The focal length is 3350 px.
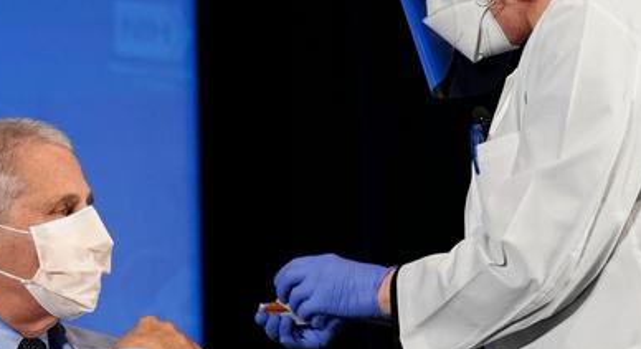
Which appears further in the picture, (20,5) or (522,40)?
(20,5)

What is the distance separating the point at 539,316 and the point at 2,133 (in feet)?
3.23

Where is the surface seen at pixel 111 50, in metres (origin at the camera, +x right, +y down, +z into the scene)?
(-0.42, -0.25, 6.68)

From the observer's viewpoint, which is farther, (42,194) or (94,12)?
(94,12)

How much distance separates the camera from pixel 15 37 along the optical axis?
21.1ft

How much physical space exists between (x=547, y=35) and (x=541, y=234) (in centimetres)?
31

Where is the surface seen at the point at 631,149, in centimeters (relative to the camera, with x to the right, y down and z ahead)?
(39, -3, 416)

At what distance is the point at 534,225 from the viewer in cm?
416

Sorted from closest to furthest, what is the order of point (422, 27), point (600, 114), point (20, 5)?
point (600, 114) < point (422, 27) < point (20, 5)

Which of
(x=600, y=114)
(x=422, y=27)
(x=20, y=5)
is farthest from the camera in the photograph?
(x=20, y=5)

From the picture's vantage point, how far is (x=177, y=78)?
687cm

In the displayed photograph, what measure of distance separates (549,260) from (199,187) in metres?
2.74

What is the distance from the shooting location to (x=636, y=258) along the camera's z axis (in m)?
4.21

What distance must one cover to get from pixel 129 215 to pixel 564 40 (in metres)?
2.46

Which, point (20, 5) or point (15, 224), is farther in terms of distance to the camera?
point (20, 5)

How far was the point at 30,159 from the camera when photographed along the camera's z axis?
482cm

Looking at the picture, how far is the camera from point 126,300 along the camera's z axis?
21.5 ft

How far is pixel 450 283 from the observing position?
4318 mm

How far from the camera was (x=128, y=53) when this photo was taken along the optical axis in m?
6.73

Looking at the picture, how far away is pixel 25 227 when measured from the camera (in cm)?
476

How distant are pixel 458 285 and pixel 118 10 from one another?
101 inches

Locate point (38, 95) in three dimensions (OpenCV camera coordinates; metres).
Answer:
(-0.54, -0.15, 6.43)

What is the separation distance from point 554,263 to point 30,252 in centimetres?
92
